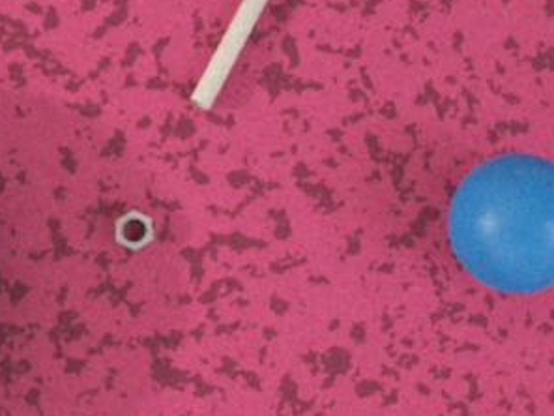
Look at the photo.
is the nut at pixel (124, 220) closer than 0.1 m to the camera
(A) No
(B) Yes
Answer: (A)
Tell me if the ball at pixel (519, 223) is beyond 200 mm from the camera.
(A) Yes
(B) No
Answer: (A)
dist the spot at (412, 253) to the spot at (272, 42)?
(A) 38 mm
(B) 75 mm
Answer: (B)
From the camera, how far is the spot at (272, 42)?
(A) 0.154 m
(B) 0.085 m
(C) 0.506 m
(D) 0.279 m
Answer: (D)
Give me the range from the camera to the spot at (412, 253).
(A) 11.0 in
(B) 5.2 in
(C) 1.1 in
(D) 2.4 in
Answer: (A)
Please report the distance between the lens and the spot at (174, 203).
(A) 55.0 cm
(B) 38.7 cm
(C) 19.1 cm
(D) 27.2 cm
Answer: (D)
